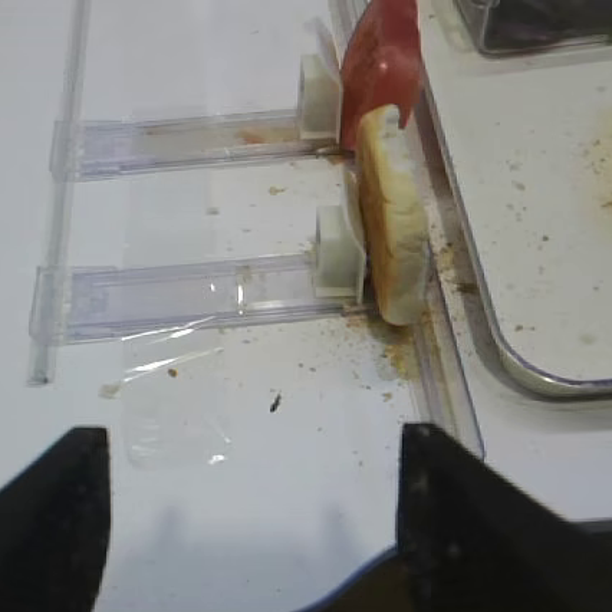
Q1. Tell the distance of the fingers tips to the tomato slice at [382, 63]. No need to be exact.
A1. 25 centimeters in a straight line.

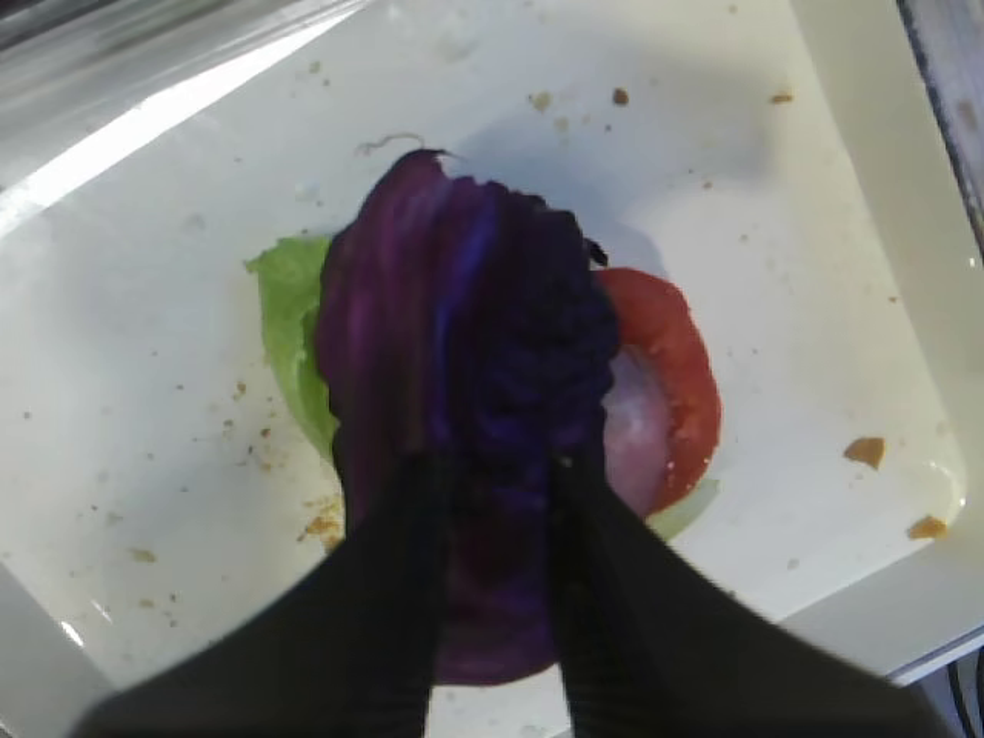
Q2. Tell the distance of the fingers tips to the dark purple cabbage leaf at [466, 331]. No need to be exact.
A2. 3 centimeters in a straight line.

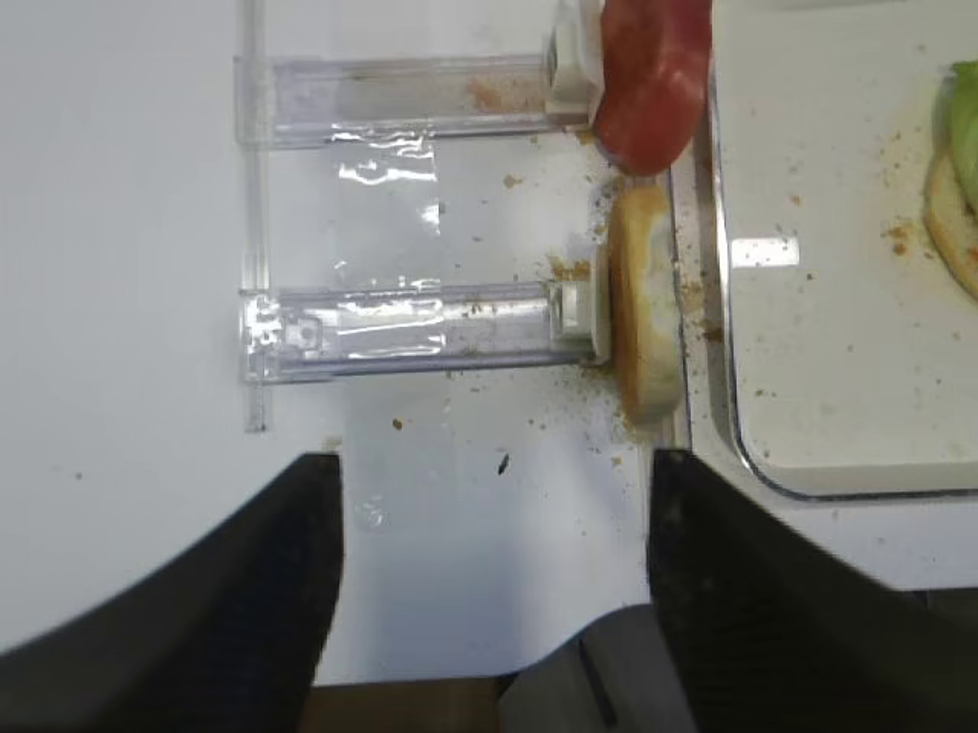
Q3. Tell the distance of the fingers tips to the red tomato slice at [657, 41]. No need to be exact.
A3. 21 centimeters in a straight line.

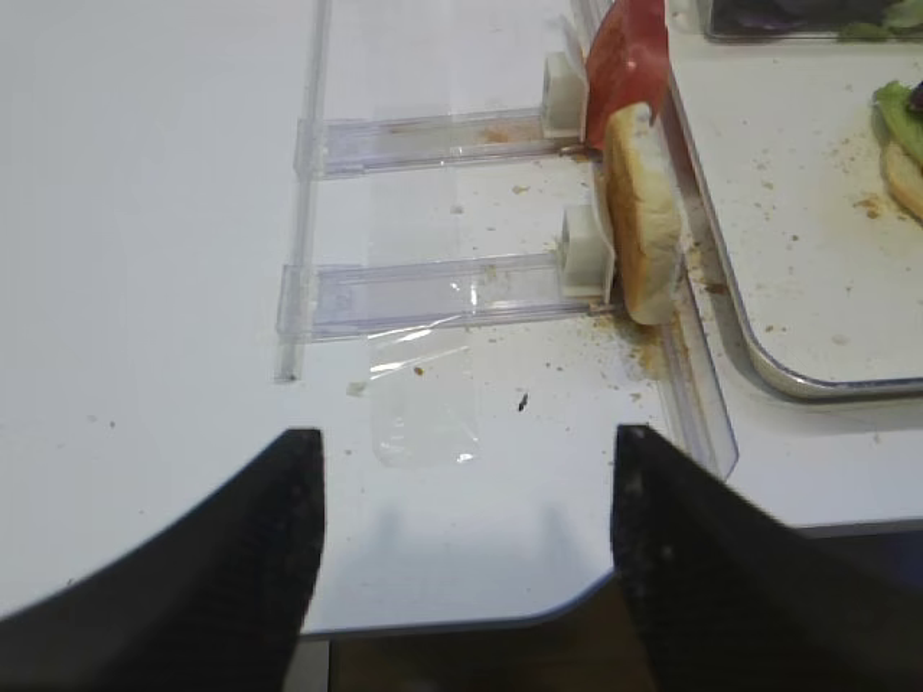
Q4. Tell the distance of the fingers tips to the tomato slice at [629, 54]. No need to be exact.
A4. 26 centimeters in a straight line.

